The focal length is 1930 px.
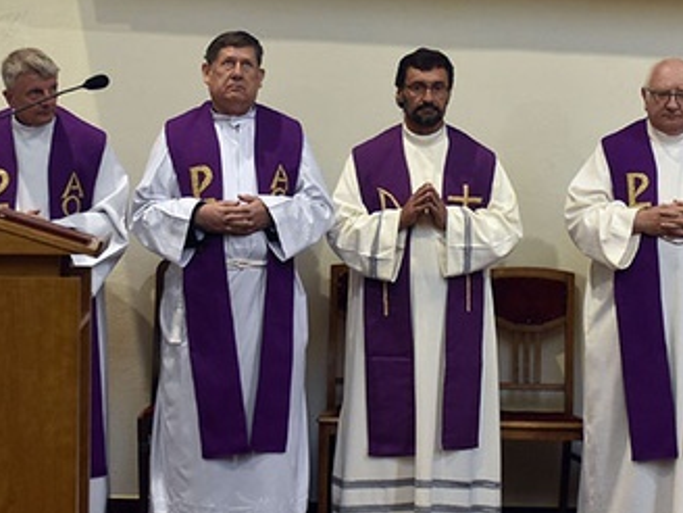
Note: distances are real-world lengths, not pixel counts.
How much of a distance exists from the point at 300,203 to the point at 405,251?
45cm

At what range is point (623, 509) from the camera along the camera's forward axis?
7.11 metres

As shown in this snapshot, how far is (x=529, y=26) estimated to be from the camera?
7.97 meters

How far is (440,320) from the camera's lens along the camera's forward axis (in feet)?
23.8

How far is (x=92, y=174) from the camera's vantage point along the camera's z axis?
24.0ft

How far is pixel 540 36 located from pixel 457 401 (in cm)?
169

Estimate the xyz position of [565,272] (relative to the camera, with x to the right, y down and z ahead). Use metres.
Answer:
(0.91, 0.06, 7.86)

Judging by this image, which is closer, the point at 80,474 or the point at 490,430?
the point at 80,474

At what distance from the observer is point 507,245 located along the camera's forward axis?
23.5 ft

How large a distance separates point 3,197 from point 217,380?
40.9 inches

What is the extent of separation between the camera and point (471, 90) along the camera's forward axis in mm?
7987

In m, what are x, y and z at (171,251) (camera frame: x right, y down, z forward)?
(-0.61, -0.02, 7.06)

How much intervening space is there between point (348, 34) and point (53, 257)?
312 centimetres

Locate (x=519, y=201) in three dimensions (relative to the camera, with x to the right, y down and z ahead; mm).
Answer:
(740, -230, 8019)

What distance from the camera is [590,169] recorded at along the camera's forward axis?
731 cm

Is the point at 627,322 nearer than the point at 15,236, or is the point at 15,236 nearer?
the point at 15,236

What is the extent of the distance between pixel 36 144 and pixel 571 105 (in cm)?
220

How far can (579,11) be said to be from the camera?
797 centimetres

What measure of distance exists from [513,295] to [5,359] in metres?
3.22

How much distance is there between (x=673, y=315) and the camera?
7.16 m
